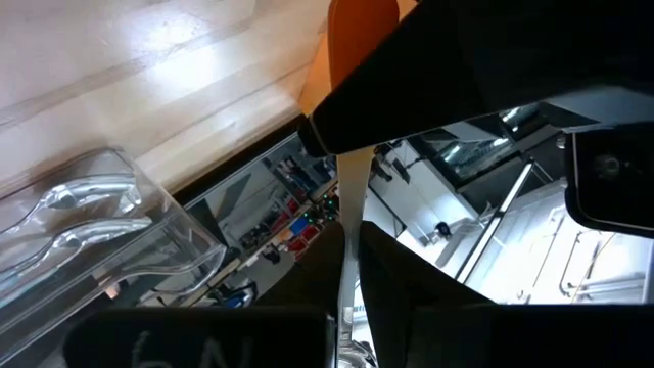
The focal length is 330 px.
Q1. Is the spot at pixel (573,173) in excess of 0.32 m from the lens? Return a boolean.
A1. False

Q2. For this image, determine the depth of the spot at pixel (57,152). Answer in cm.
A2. About 20.3 cm

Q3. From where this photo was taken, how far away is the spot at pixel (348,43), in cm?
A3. About 8.3 cm

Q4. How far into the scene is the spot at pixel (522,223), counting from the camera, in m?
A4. About 4.224 m

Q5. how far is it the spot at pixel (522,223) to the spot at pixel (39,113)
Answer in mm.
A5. About 4894 mm

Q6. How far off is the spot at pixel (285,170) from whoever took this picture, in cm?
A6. About 386.9 cm

